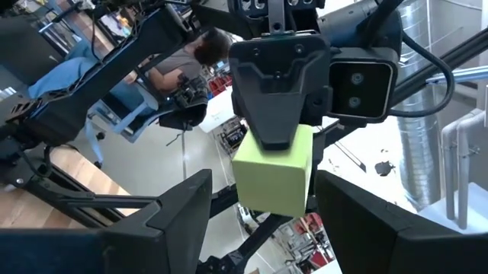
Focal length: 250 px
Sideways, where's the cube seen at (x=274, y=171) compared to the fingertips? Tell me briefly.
My estimate is 0.004 metres to the right.
